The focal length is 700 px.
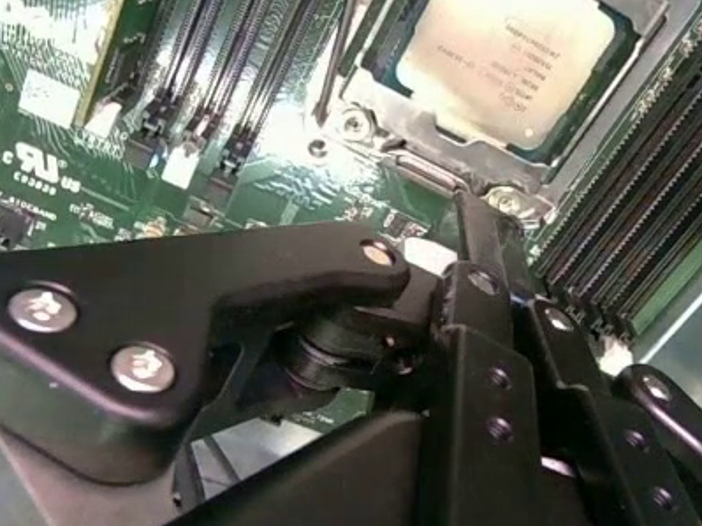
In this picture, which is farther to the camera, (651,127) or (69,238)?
(69,238)

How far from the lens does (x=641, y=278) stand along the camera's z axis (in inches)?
8.16

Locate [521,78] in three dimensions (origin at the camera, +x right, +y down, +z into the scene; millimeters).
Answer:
(43, -47, 172)

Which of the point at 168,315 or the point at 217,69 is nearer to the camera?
the point at 168,315

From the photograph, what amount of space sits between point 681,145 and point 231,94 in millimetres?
123

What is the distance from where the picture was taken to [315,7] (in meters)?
0.17

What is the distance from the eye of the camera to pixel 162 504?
71 millimetres

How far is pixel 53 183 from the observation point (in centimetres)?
20.5

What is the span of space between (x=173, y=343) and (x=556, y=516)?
49 millimetres

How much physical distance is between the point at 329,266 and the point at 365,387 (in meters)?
0.02

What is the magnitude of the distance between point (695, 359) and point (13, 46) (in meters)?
0.20

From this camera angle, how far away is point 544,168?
0.19 m

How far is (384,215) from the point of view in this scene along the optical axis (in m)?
0.20

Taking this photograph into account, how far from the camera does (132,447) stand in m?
0.07

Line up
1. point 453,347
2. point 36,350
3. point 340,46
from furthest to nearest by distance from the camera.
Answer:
point 340,46 > point 453,347 > point 36,350

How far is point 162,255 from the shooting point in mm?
89

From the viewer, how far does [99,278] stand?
0.264 ft

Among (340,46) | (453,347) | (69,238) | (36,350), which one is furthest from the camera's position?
(69,238)

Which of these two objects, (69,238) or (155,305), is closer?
(155,305)

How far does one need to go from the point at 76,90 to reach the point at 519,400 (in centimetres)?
15.1

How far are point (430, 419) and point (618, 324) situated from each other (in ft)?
0.47

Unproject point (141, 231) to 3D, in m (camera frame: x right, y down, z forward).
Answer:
(-0.061, -0.009, 0.211)

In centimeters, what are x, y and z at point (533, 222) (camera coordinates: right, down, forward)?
(5.3, -1.2, 19.7)
